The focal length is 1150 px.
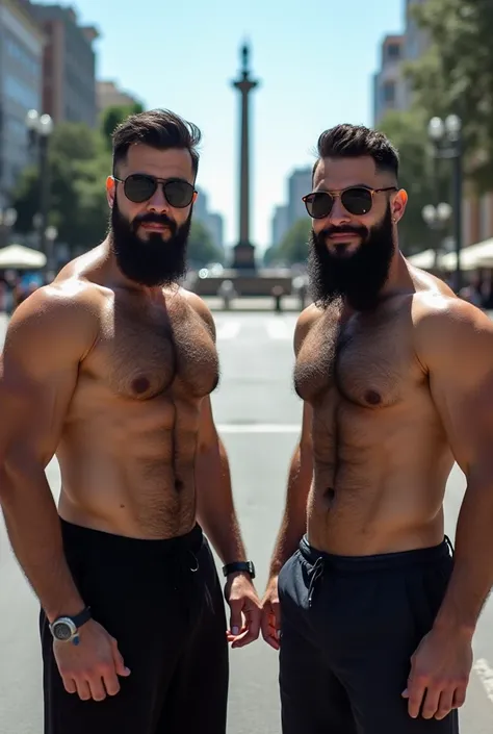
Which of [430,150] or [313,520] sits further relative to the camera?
[430,150]

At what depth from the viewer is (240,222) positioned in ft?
214

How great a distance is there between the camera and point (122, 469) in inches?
116

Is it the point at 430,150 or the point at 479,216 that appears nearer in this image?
the point at 430,150

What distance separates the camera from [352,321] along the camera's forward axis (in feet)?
9.75

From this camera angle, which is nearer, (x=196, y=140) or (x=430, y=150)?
(x=196, y=140)

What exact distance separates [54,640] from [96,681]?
0.46ft

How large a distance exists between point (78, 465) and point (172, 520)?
0.29m

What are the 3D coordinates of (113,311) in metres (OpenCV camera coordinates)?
(-0.34, -0.14, 2.94)

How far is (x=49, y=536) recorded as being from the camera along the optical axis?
2.74 metres

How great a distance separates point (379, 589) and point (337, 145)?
44.1 inches

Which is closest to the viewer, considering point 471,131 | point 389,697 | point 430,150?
point 389,697

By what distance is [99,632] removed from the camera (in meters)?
2.77

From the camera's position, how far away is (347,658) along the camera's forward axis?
9.25ft

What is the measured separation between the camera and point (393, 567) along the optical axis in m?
2.84

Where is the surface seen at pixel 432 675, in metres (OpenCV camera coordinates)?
(0.43, 0.72, 2.68)

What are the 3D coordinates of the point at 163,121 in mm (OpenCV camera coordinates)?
(-217, -645, 3025)

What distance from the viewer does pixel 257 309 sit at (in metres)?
46.6

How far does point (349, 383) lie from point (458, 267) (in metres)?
31.7

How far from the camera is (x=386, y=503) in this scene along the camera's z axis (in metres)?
2.87

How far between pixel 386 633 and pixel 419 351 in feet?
2.25

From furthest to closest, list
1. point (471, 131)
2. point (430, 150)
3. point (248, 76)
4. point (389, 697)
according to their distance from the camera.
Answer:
point (248, 76)
point (430, 150)
point (471, 131)
point (389, 697)

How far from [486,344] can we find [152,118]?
1.06 metres
